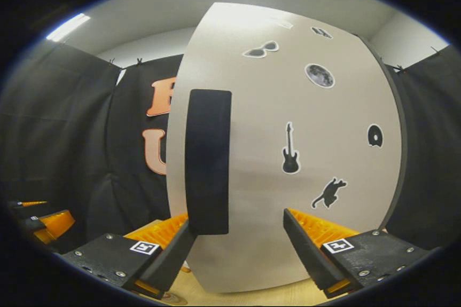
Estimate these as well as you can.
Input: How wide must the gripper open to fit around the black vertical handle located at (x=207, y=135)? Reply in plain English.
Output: The black vertical handle located at (x=207, y=135) is roughly 3.0 cm across.
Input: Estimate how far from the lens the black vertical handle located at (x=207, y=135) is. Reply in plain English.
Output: In this image, the depth of the black vertical handle located at (x=207, y=135) is roughly 11.6 cm.
